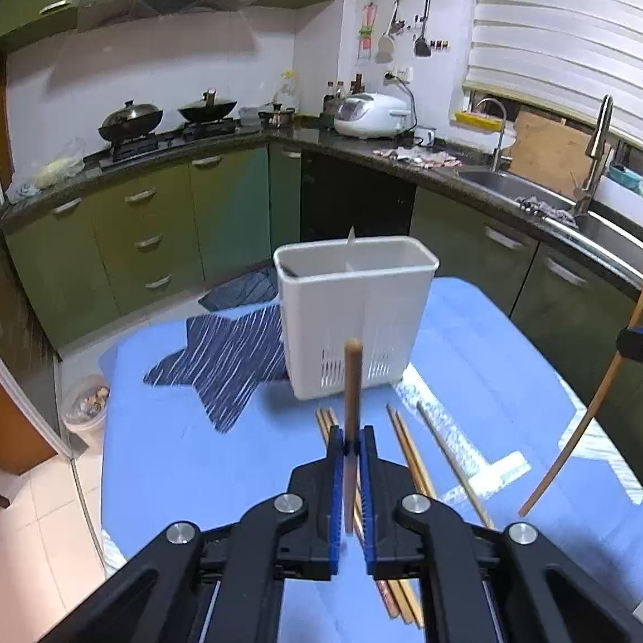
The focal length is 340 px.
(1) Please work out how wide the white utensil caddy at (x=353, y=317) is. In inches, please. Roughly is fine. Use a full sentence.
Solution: The white utensil caddy at (x=353, y=317) is approximately 5 in in width.
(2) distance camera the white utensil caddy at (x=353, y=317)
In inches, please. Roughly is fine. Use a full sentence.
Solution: From the viewpoint of this photo, the white utensil caddy at (x=353, y=317) is 12 in away.
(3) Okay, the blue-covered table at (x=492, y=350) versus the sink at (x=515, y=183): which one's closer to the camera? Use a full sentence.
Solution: Of the blue-covered table at (x=492, y=350) and the sink at (x=515, y=183), the camera is closer to the blue-covered table.
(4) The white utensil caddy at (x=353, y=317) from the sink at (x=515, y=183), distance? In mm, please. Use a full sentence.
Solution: Going straight from the white utensil caddy at (x=353, y=317) to the sink at (x=515, y=183) covers 1035 mm.
